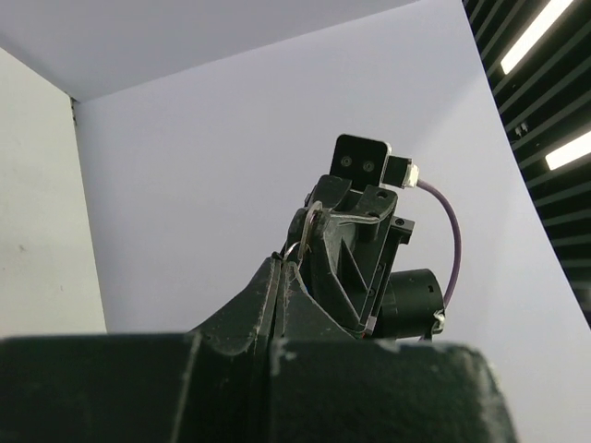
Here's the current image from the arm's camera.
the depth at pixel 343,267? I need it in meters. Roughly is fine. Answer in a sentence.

The z-distance from the camera to pixel 343,267 is 0.20 m.

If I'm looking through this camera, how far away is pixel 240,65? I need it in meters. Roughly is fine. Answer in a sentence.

In this image, the depth of pixel 240,65 is roughly 0.86 m.

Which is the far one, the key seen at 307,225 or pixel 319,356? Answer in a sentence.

From the camera's viewpoint, the farther of the key seen at 307,225 and pixel 319,356 is the key seen at 307,225.

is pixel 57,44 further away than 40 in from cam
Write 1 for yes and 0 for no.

0

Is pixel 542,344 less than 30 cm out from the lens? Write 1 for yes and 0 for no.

0

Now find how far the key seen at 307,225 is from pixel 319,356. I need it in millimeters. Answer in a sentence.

The actual distance between pixel 319,356 and the key seen at 307,225 is close to 119 mm.

